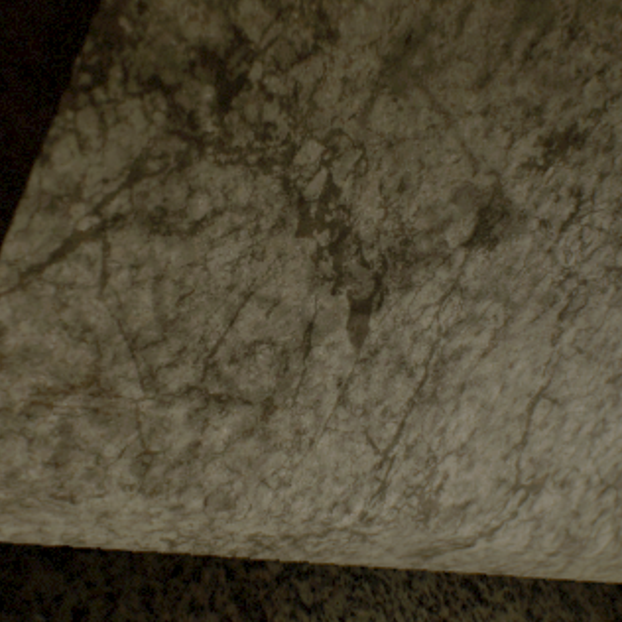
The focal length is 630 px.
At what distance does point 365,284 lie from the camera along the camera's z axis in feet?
3.37

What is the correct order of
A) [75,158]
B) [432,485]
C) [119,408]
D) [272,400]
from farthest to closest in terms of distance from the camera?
[432,485], [272,400], [119,408], [75,158]

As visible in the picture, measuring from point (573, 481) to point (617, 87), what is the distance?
0.92 metres

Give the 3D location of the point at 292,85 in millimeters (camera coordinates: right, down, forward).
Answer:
(-27, -305, 828)

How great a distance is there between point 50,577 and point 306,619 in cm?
55

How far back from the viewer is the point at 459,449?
4.33 ft

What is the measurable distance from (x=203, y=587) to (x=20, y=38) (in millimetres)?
1032

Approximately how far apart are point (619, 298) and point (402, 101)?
28.3 inches

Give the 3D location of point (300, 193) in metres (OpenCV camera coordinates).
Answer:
(-0.02, -0.17, 0.90)

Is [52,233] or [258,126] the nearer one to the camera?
[52,233]

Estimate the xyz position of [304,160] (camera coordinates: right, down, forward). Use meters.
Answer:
(-0.01, -0.22, 0.88)

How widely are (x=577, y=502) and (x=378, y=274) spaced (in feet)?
3.14

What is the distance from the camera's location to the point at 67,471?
36.4 inches

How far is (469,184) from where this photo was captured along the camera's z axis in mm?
1038

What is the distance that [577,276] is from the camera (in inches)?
49.5

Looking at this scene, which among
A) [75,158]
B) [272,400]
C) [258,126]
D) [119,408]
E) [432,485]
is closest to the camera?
[75,158]

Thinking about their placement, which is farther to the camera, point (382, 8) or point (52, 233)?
point (382, 8)

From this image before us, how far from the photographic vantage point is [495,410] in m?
1.32

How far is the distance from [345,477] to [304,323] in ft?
1.17

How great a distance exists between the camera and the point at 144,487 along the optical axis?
100 cm

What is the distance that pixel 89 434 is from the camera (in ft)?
3.00

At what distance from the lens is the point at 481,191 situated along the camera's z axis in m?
1.06
